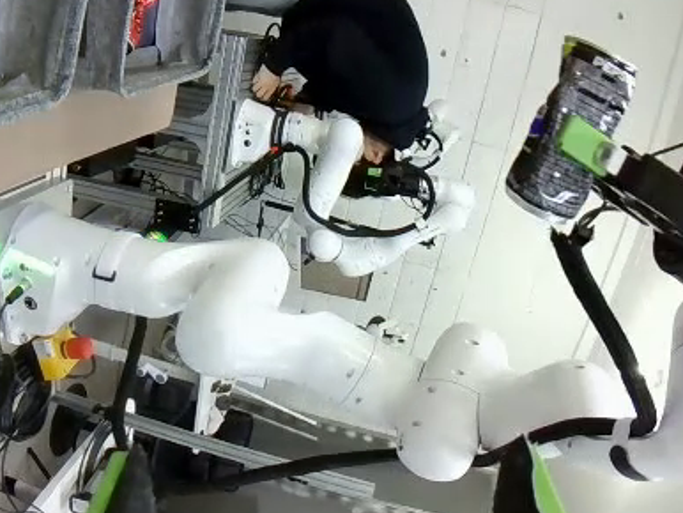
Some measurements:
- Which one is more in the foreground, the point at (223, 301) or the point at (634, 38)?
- The point at (223, 301)
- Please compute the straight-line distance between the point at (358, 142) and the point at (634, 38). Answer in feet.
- About 7.1 feet
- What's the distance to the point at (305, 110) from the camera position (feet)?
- About 6.7 feet
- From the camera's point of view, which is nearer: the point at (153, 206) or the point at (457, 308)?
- The point at (153, 206)
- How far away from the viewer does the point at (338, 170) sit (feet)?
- About 6.5 feet
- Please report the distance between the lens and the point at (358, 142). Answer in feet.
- About 6.5 feet
